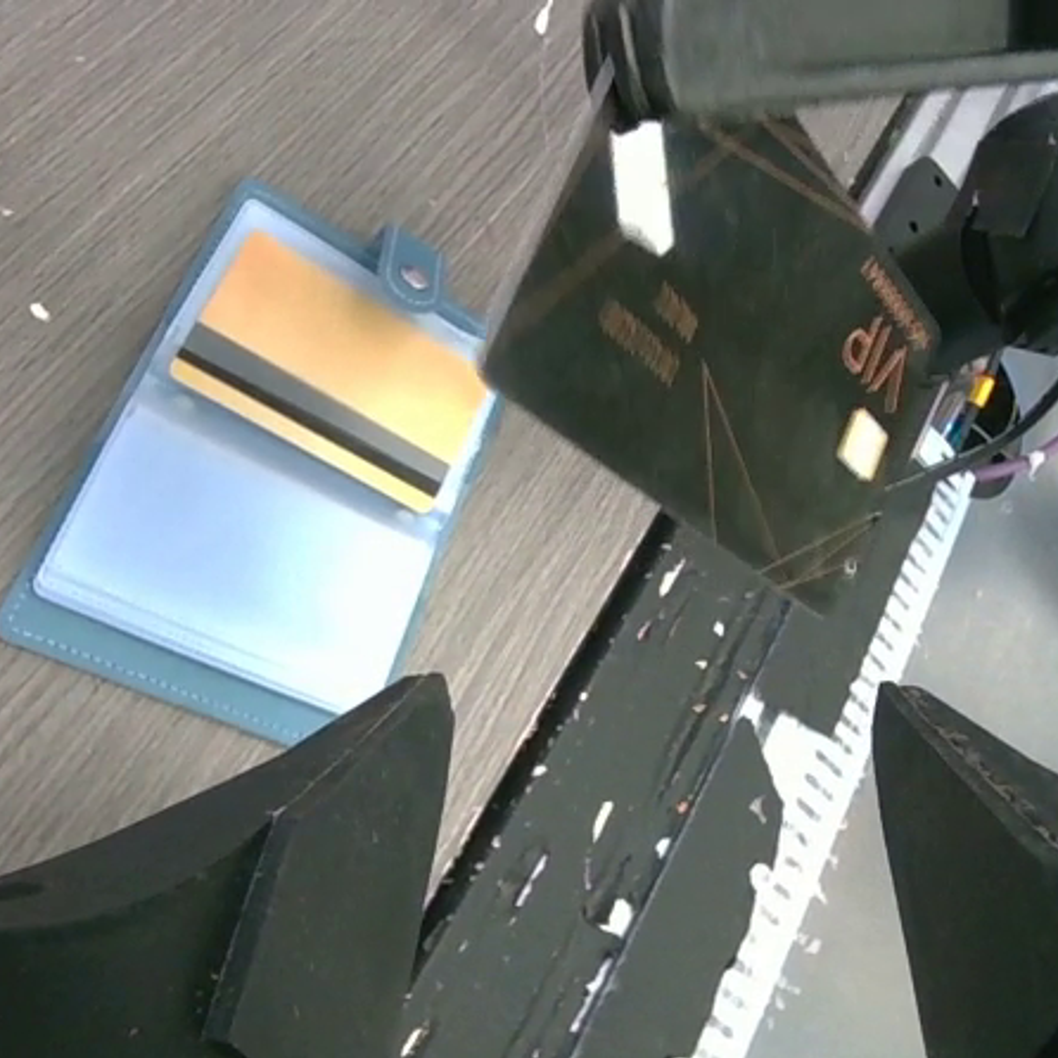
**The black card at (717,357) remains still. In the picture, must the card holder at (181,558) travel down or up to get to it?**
up

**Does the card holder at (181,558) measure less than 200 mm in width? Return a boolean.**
true

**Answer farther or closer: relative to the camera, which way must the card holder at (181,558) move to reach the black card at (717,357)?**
closer

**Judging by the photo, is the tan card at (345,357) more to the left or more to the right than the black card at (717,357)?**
left

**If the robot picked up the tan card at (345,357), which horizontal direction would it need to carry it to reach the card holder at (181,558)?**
left

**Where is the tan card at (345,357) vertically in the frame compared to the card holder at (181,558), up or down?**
up

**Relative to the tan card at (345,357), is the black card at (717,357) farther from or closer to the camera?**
closer

